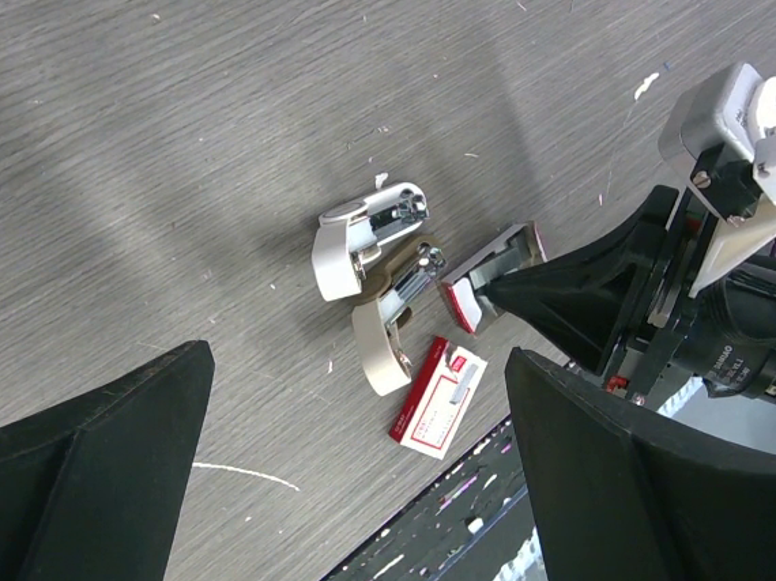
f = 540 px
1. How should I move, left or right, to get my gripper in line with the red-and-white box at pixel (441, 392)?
right
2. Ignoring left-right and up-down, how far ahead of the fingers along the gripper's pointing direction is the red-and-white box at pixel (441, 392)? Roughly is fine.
Roughly 8 centimeters ahead of the tips.
